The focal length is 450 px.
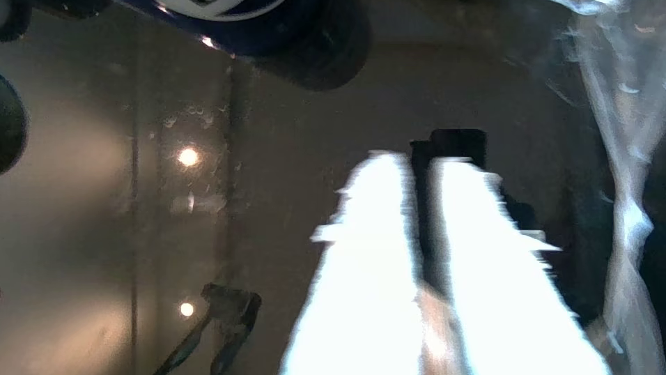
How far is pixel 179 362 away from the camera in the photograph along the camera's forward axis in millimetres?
223

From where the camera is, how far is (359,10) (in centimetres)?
19.6

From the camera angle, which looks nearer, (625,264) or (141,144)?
(625,264)

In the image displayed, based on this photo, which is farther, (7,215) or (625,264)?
(7,215)

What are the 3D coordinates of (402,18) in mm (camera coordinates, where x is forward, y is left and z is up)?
(193, -30, 73)

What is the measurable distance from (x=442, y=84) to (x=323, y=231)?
0.083 metres

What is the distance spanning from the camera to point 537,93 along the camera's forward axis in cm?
17.9

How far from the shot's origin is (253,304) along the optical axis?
0.696 ft

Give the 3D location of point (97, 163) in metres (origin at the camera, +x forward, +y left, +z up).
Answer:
(0.231, 0.114, 0.011)

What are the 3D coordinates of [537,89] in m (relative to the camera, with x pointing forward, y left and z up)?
(0.179, -0.085, 0.041)

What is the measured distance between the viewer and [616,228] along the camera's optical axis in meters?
0.170

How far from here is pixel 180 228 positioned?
0.725 feet

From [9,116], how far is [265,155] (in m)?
0.136

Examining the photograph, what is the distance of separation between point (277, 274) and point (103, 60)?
13.3cm

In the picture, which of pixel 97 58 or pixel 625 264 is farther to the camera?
pixel 97 58

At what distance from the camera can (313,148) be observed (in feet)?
0.670

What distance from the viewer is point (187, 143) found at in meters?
0.219

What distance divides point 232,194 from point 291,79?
5.9 cm

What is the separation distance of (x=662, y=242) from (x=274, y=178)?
0.546ft

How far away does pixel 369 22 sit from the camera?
0.643 feet

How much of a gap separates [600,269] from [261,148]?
15.5 cm
